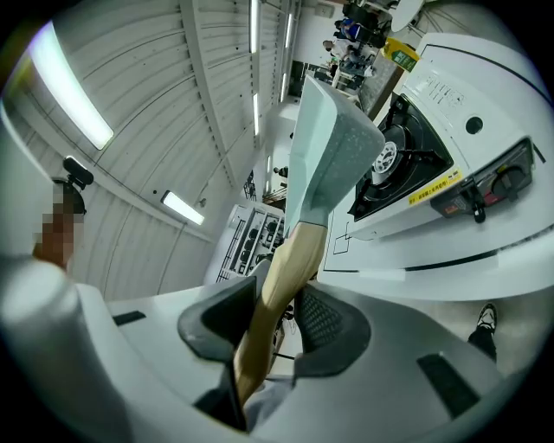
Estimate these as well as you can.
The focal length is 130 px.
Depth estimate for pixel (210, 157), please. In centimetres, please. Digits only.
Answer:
262.4
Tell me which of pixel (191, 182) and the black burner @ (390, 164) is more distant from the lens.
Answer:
pixel (191, 182)
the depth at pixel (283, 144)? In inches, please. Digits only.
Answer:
173.1
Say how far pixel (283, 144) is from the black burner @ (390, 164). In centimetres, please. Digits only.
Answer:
496.5
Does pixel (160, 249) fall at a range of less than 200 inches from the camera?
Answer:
Yes
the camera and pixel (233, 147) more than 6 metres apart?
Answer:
No
